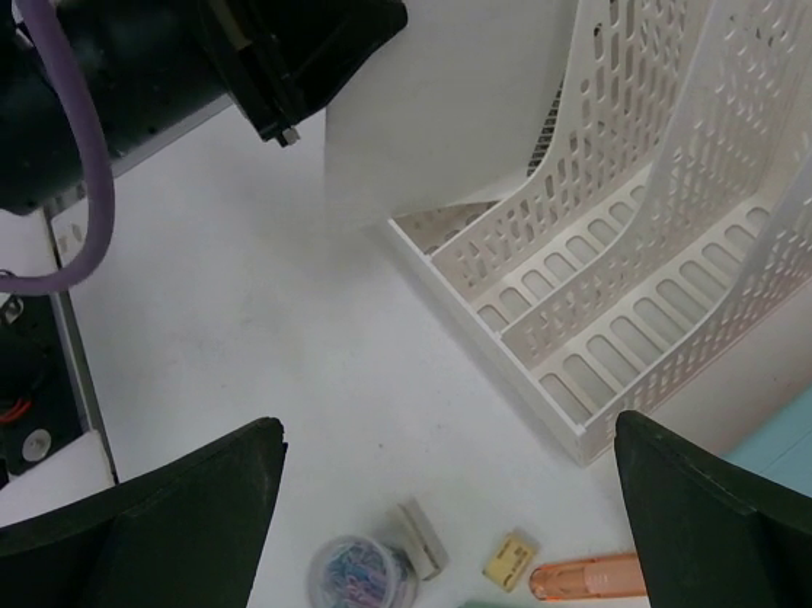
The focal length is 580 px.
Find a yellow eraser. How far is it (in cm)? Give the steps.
Position in the image: (515, 553)
Edges: (496, 582), (525, 541)
Apparent size = sqrt((525 - 496)^2 + (582 - 541)^2) = 50 px
Physical size ≈ 3.3 cm
Distance = focal length * physical size / apparent size = 580 * 3.3 / 50 = 38.3 cm
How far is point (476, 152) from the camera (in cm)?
40.0
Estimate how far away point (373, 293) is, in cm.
50.4
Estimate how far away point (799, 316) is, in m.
0.408
